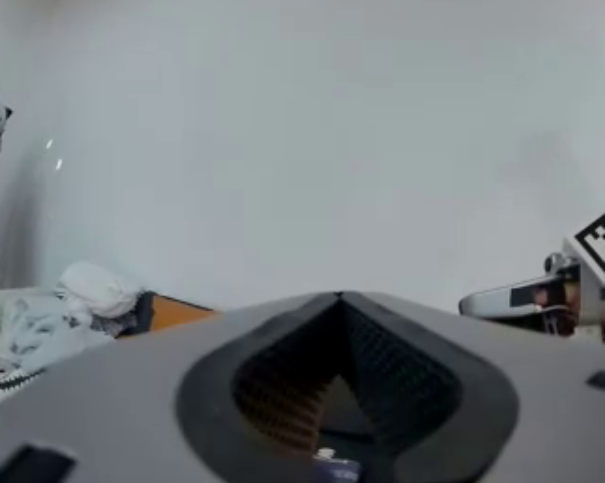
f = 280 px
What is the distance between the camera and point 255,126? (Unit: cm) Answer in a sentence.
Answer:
Point 255,126 sits 98.7 centimeters from the camera.
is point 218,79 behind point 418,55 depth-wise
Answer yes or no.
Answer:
Yes.
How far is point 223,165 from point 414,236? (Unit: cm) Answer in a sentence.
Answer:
The direct distance between point 223,165 and point 414,236 works out to 72.6 centimeters.
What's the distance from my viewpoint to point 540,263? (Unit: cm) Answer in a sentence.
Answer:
Judging by eye, point 540,263 is 80.0 centimeters from the camera.
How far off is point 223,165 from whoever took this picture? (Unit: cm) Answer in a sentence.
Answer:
The estimated depth of point 223,165 from the camera is 102.0 centimeters.
